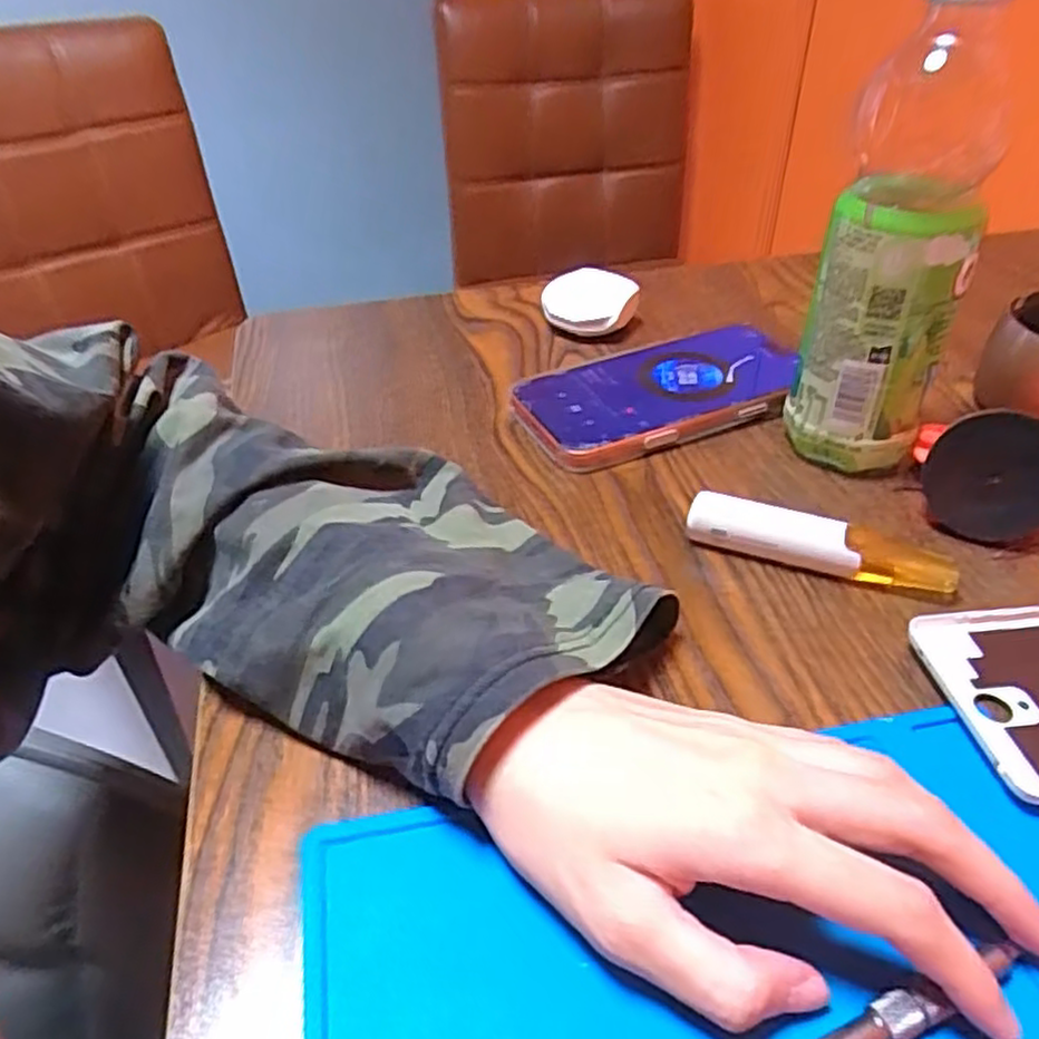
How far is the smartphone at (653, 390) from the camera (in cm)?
43.3
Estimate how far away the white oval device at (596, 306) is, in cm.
50.2
